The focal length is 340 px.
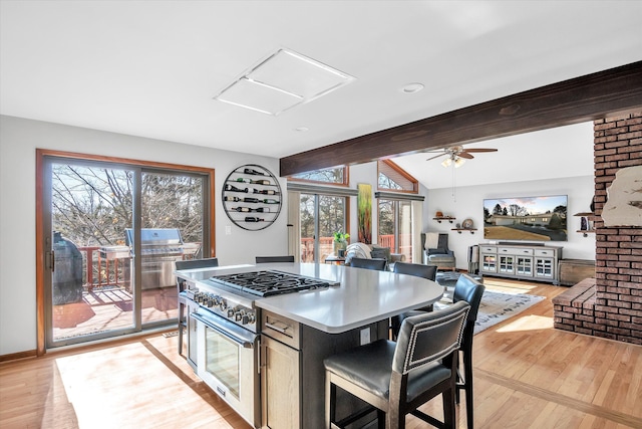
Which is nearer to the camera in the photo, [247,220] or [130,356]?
[130,356]

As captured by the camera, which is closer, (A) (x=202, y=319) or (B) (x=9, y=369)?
(A) (x=202, y=319)

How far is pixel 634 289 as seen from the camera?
3543 mm

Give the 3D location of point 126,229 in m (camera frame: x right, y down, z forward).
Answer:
(-2.27, 0.18, 3.97)

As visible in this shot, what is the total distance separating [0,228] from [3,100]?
3.91ft

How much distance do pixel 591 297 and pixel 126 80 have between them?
534 cm

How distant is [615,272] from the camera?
366 centimetres

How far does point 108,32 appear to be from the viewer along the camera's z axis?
5.90 feet

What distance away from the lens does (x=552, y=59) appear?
206cm

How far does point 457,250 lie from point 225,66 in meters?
8.15

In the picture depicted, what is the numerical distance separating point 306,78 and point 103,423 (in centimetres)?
268

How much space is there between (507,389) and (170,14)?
3.35m

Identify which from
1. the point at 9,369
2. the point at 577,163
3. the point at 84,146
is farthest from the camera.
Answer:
the point at 577,163

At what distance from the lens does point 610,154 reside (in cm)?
370

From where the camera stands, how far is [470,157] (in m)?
5.64

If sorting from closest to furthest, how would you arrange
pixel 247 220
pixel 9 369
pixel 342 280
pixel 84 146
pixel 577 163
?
pixel 342 280 → pixel 9 369 → pixel 84 146 → pixel 247 220 → pixel 577 163

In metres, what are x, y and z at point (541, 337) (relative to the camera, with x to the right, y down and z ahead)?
(2.48, 1.38, 3.83)

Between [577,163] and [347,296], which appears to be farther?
[577,163]

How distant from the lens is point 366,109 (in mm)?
2980

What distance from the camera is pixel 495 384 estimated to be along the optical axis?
2.73 meters

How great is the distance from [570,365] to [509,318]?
4.78ft

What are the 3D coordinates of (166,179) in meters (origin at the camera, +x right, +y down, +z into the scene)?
(-1.95, -0.44, 4.27)

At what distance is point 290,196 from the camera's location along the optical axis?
20.7 feet
